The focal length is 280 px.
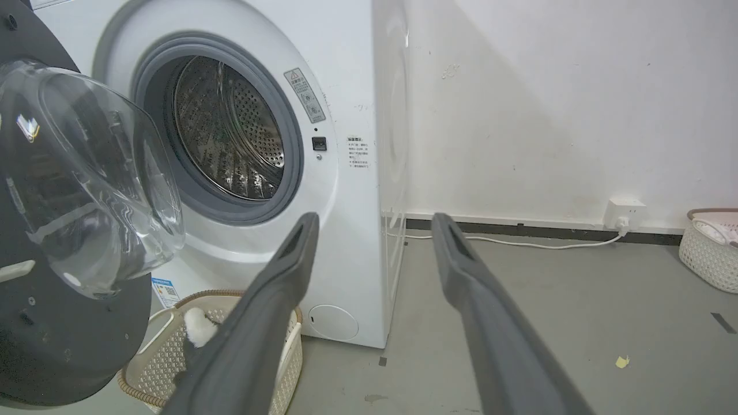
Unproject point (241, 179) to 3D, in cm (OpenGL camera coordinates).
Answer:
(-26.2, 5.2, -58.8)

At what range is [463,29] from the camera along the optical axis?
2.492 feet

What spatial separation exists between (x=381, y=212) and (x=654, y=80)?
2.791 feet

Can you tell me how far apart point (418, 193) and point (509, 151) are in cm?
31.6

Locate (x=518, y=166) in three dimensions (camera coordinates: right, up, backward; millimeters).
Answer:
(479, 119, -889)

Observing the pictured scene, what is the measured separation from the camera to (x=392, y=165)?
1.912 ft

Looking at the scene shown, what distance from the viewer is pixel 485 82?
806 millimetres

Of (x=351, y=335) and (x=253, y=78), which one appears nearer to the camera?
(x=253, y=78)

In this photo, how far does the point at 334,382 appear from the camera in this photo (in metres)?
0.589

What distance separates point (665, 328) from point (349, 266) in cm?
77.1

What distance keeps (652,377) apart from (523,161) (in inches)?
23.81

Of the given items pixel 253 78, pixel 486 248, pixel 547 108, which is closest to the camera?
pixel 253 78

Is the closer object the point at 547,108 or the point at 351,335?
the point at 351,335

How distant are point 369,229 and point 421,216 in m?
0.595

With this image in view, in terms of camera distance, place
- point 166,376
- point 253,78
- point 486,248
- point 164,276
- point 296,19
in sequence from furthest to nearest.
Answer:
point 486,248, point 164,276, point 166,376, point 253,78, point 296,19

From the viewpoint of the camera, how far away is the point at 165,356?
563mm

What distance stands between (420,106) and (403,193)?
0.929 feet

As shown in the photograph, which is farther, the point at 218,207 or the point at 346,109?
the point at 218,207

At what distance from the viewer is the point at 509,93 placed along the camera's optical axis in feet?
2.643

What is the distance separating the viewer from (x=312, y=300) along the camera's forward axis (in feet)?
1.931

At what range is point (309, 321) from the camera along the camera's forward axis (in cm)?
62.8

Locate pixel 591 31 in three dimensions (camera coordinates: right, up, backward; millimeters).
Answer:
(576, 444, -698)

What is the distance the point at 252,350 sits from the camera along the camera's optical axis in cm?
6.1
